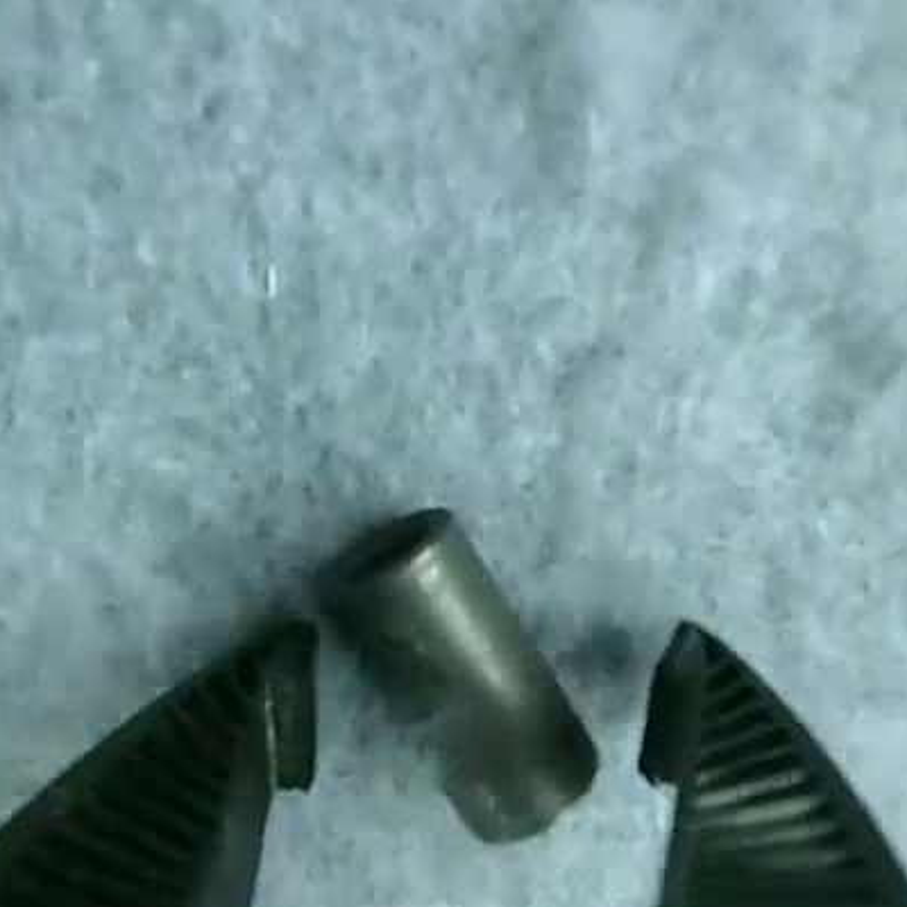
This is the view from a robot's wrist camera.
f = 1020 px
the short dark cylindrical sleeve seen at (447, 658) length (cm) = 3.7
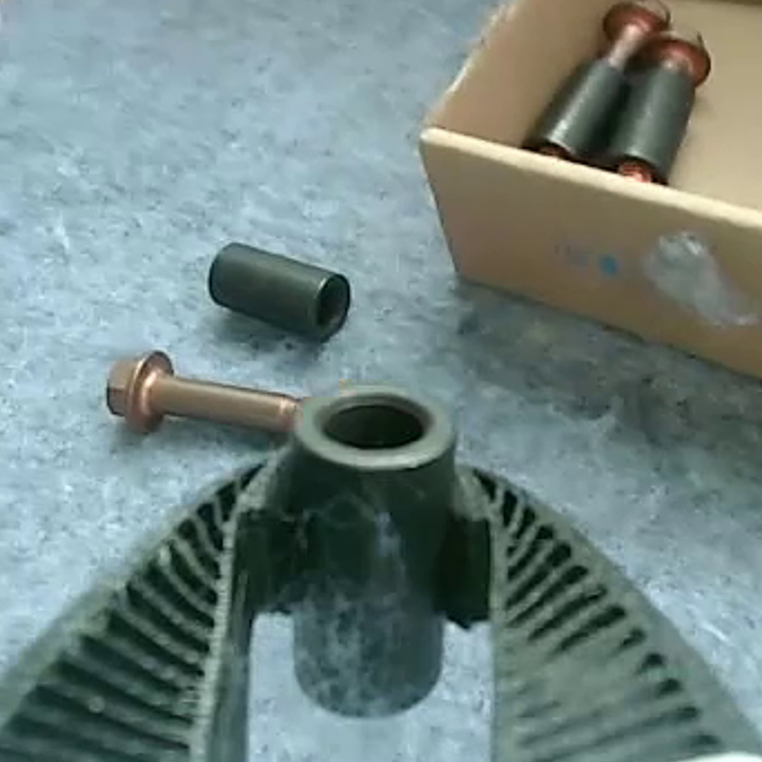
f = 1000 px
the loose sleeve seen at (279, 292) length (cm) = 3.8
